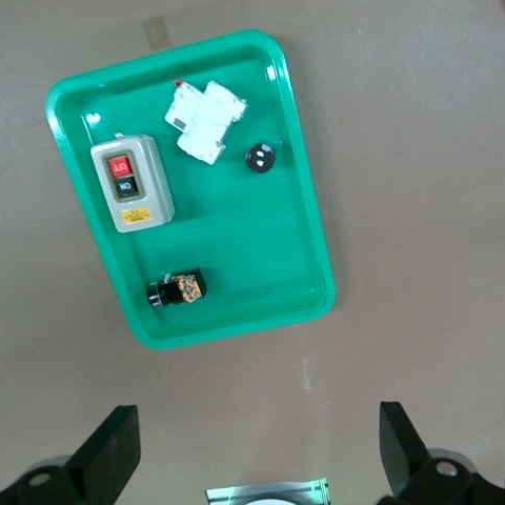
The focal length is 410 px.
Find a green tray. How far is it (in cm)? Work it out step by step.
Location: (245, 226)
Opposite edges: (157, 54), (228, 335)
Size in pixels = sqrt((228 - 157)^2 + (335 - 54)^2) = 290 px
Real size: about 33.2 cm
Distance = focal length * real size / size in pixels = 410 * 33.2 / 290 = 46.9 cm
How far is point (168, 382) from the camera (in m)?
0.578
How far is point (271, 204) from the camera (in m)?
0.491
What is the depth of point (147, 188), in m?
0.436
